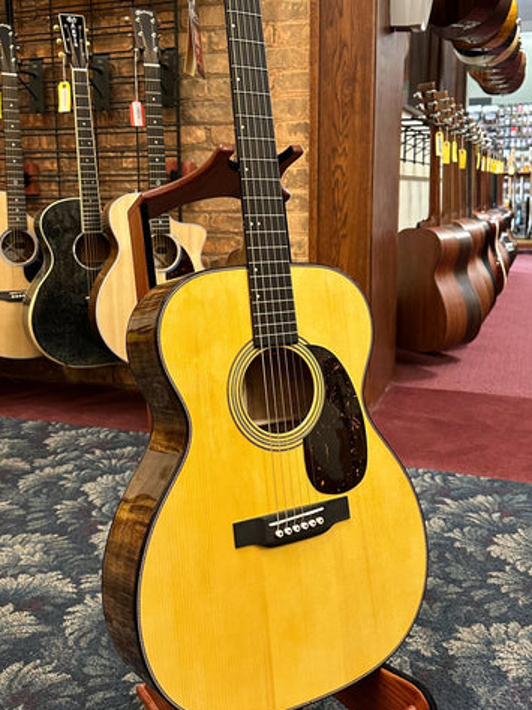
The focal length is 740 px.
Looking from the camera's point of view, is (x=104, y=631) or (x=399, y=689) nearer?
(x=399, y=689)

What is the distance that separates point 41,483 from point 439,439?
4.35 feet

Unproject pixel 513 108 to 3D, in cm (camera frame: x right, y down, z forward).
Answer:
(379, -379, 1132)

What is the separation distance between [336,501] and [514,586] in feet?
2.52

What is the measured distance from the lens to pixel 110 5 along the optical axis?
9.47 ft

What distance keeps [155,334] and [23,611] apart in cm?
87

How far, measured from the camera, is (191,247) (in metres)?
2.77

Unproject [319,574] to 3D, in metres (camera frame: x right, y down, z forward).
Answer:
(0.08, 0.31, 1.07)

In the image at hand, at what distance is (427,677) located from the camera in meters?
1.35

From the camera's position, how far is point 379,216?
2.84m

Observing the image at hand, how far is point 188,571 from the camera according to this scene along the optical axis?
0.97m

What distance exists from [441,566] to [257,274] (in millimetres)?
987

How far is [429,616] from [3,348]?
204cm

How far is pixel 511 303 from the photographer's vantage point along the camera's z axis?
5.67 metres

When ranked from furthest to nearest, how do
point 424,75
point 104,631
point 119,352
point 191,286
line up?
point 424,75 → point 119,352 → point 104,631 → point 191,286

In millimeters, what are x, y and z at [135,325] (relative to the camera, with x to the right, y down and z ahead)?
(-183, -42, 1037)

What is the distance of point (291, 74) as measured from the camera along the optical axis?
2.60m

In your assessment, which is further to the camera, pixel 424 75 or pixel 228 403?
pixel 424 75

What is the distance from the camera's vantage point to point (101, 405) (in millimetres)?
2994

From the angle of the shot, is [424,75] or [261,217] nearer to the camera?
[261,217]

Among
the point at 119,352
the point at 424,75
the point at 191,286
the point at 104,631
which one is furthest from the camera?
the point at 424,75

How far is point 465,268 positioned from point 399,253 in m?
0.44

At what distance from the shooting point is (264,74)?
116 centimetres
